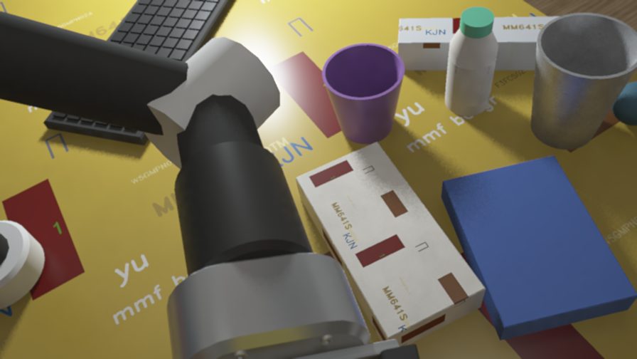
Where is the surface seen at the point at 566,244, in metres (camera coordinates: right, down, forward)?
(0.204, 0.053, 0.464)

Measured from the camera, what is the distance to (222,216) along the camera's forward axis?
25.1 cm

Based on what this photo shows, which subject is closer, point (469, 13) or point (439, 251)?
point (439, 251)

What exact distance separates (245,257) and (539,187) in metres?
0.346

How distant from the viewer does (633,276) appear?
0.470m

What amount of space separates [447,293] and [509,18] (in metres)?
0.338

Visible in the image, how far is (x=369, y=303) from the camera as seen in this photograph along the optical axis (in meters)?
0.444

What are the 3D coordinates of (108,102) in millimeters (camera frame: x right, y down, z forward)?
(-119, -44, 319)

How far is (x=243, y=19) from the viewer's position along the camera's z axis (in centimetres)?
74.0

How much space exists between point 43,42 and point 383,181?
30.4 centimetres

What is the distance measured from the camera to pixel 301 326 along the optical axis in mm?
215

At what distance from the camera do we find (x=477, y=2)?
70.6cm

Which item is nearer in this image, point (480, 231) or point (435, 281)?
point (435, 281)

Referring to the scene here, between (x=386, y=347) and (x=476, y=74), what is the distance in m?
0.382

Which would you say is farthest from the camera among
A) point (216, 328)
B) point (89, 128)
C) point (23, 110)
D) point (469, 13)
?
point (23, 110)

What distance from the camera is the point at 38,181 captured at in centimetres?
61.0

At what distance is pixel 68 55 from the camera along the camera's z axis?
0.308 m
